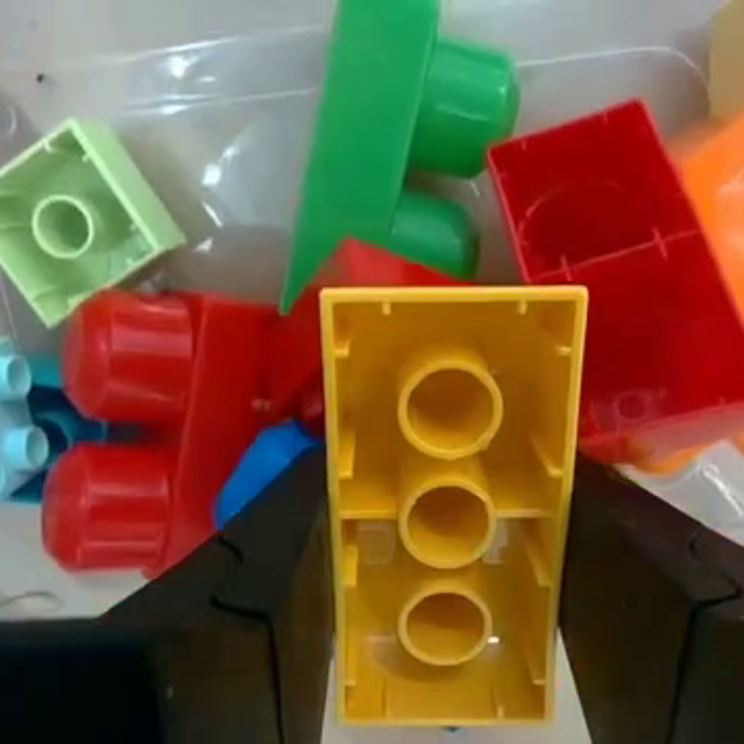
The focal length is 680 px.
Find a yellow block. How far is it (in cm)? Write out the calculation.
Pixel: (451, 358)
Edges: (331, 506), (567, 506)
Size in pixels = 567 − 331 = 236 px
Physical size ≈ 3.0 cm
Distance from the camera = focal length × physical size / size in pixels = 680 × 3.0 / 236 = 8.6 cm
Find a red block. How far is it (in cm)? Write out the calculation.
Pixel: (606, 236)
Edges: (574, 120), (685, 448)
Size in pixels = √((685 − 574)² + (448 − 120)²) = 346 px
Physical size ≈ 6.4 cm
Distance from the camera = focal length × physical size / size in pixels = 680 × 6.4 / 346 = 12.6 cm
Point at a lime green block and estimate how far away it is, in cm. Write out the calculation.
Pixel: (69, 218)
Edges: (0, 267), (138, 172)
Size in pixels = √((138 − 0)² + (267 − 172)²) = 168 px
Physical size ≈ 3.5 cm
Distance from the camera = focal length × physical size / size in pixels = 680 × 3.5 / 168 = 14.2 cm
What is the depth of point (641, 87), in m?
0.155
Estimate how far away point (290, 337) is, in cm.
13.1
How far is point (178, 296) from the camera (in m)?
0.137
